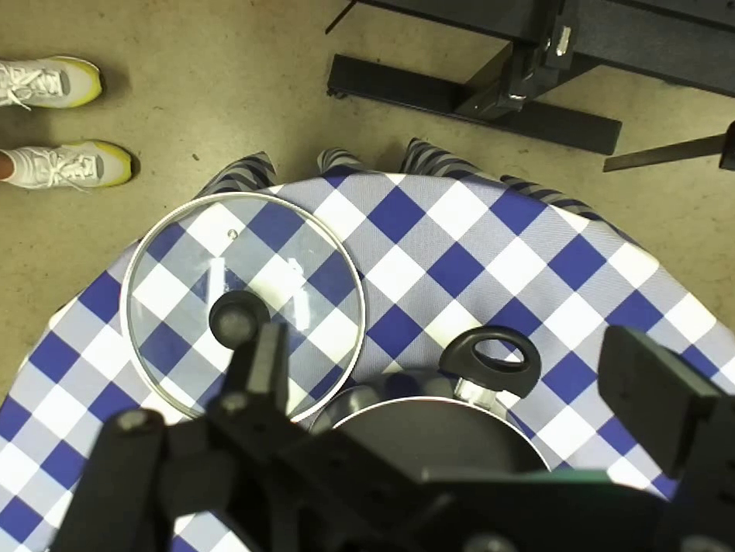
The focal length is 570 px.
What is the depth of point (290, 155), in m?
1.283
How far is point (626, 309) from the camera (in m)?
0.561
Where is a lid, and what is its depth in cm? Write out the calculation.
Position in the image: (239, 265)
Edges: (121, 300), (364, 309)
Apparent span = sqrt((364 - 121)**2 + (309 - 300)**2) = 243 px
Real span ~ 25.3 cm
Distance = focal length * real span / apparent span = 570 * 25.3 / 243 = 59.3 cm
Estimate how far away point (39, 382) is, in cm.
61.4
